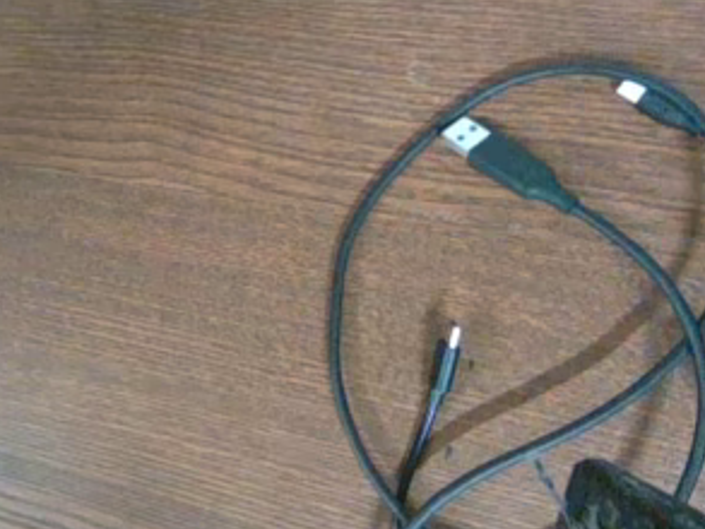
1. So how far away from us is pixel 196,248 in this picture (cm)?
29.7 centimetres
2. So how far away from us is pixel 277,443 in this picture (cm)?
28.5 centimetres
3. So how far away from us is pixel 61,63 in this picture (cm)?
31.3 centimetres
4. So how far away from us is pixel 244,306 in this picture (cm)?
29.2 centimetres
